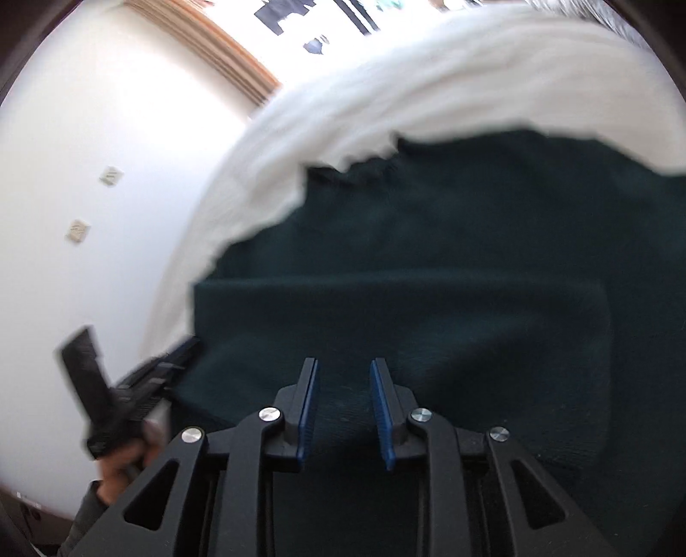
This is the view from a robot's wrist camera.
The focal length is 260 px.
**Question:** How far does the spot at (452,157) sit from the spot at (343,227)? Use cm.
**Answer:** around 10.8 centimeters

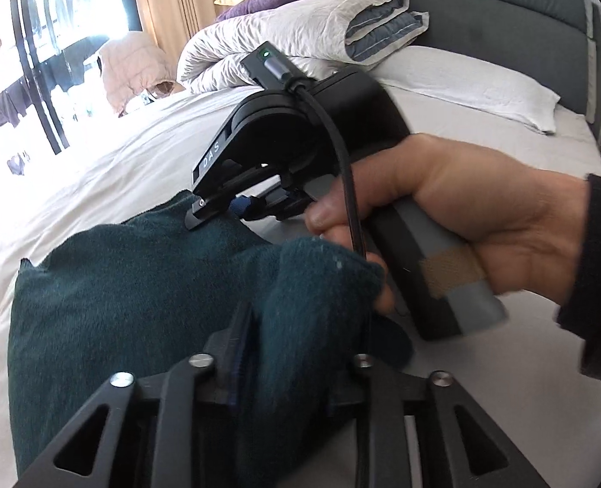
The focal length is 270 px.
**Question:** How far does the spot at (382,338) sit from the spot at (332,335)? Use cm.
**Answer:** around 7.0 centimeters

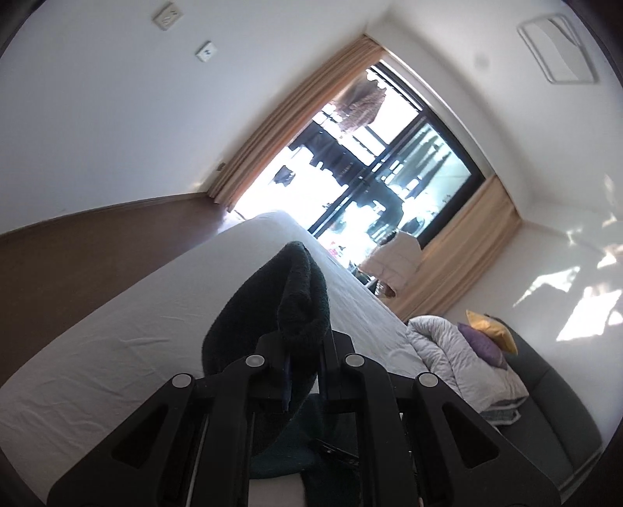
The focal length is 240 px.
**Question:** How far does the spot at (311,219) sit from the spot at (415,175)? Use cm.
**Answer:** around 162.1 centimeters

